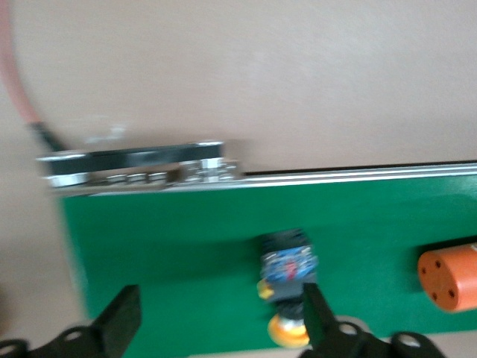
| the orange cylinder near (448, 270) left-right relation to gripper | right |
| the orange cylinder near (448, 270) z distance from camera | 209 mm |
